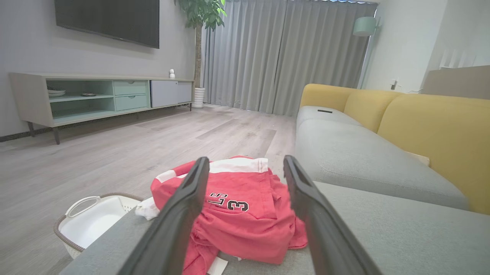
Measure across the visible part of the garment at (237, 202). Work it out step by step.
True size ≈ 16.0 cm
Opposite edges: (231, 158), (245, 258)
Apparent size = √((245 − 231)² + (258 − 158)²) = 101 px
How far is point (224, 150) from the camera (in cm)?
164.2
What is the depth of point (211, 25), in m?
2.955
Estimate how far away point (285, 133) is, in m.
2.426
